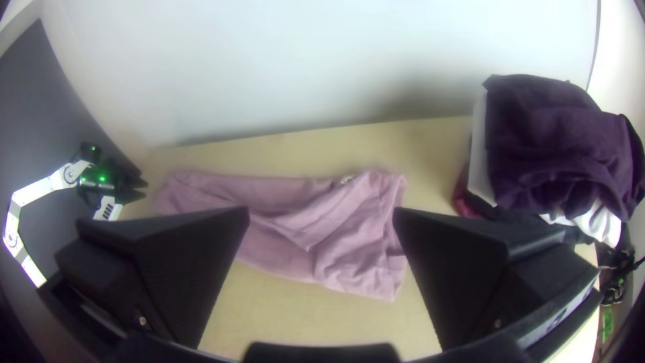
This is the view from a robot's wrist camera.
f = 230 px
viewer distance to the point at <308, 252>: 11.8 inches
the point at <267, 83>/the point at <243, 320> farther from lens: the point at <267, 83>
the point at <406, 173> to the point at <269, 271> dist: 10.5 inches
estimated 3D distance, the point at <431, 288> to the point at <357, 229>: 10.1 inches
real distance the point at <243, 320> to the point at <308, 252>: 6.0 inches
